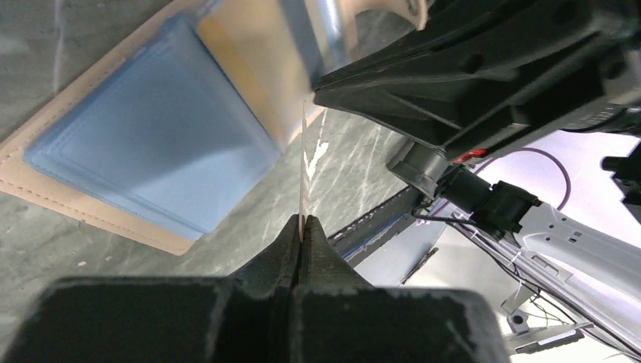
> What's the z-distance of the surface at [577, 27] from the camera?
~10.6 centimetres
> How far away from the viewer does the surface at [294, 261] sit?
~9.2 centimetres
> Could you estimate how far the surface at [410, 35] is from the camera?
~15.4 centimetres
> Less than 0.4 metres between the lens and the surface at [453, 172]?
No
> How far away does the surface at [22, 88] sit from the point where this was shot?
~9.8 centimetres
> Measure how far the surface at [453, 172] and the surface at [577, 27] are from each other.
~46.1 centimetres
